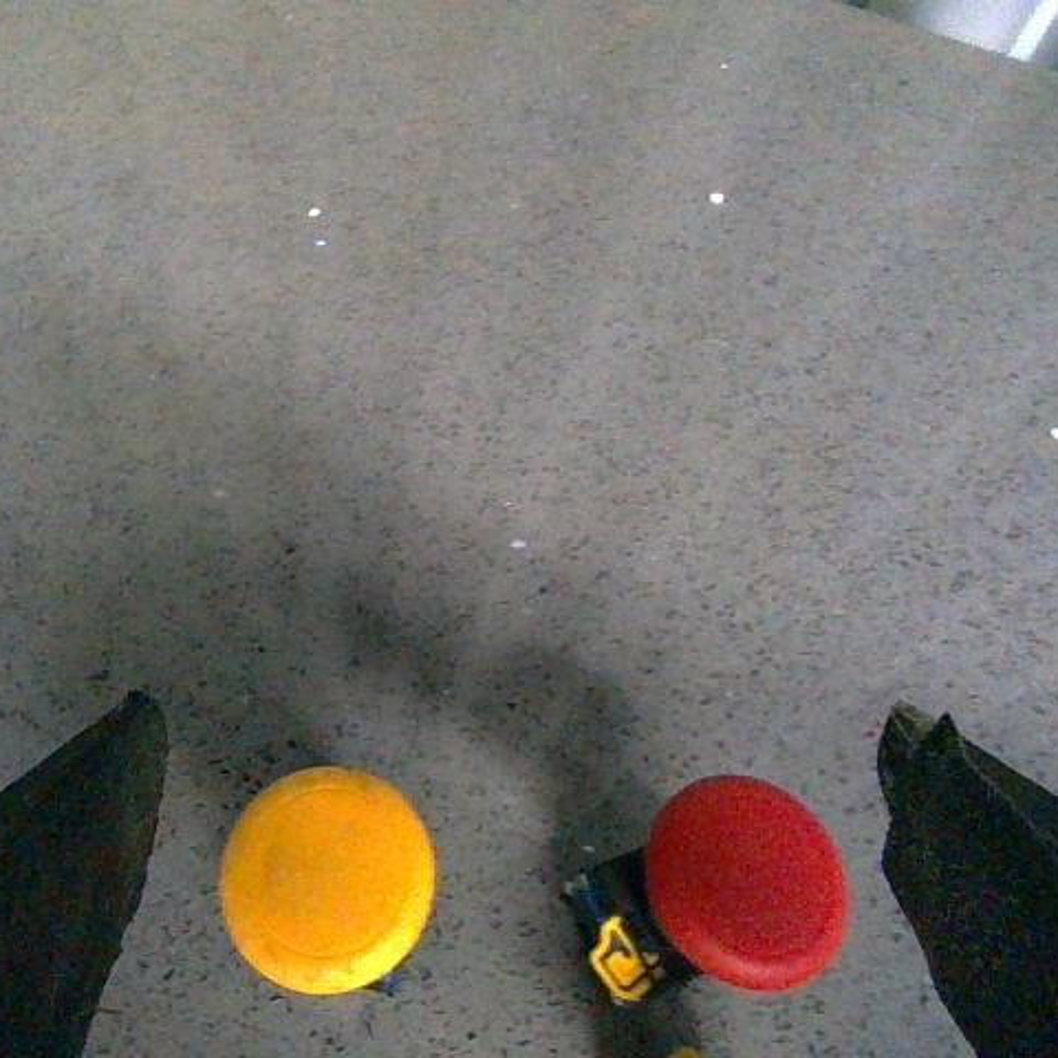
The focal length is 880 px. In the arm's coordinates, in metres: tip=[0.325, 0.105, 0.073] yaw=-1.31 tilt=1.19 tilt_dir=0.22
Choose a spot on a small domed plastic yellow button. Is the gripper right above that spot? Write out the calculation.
Small domed plastic yellow button: pixel (329, 880)
Going straight down, the gripper lands at: (438, 887)
Offset right in the image ≈ -0.019 m
Offset up in the image ≈ -0.001 m
Image right, in the arm's axes = (cos(yaw), sin(yaw)) = (cos(-1.31), sin(-1.31)) = (0.258, -0.966)
Image up, in the arm's axes = (-sin(yaw), cos(yaw)) = (0.966, 0.258)
Move = offset right * image right + offset up * image up = -0.019 * (0.258, -0.966) + (-0.001) * (0.966, 0.258) = (-0.006, 0.018) m
New position = tip + move = (0.325, 0.105) + (-0.006, 0.018) = (0.319, 0.123) m
Length of the move = sqrt((-0.006)^2 + 0.018^2) = 0.019 m
Lined up (within 0.02 m)? 0.019 < 0.02, so yes
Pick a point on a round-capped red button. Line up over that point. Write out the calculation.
Round-capped red button: pixel (746, 880)
Going straight down, the gripper lands at: (438, 887)
Offset right in the image ≈ 0.056 m
Offset up in the image ≈ 0.003 m
Image right, in the arm's axes = (cos(yaw), sin(yaw)) = (cos(-1.31), sin(-1.31)) = (0.258, -0.966)
Image up, in the arm's axes = (-sin(yaw), cos(yaw)) = (0.966, 0.258)
Move = offset right * image right + offset up * image up = 0.056 * (0.258, -0.966) + 0.003 * (0.966, 0.258) = (0.017, -0.053) m
New position = tip + move = (0.325, 0.105) + (0.017, -0.053) = (0.342, 0.052) m
Length of the move = sqrt(0.017^2 + (-0.053)^2) = 0.056 m
Lined up to begin with (within 0.02 m)? 0.056 >= 0.02, so no
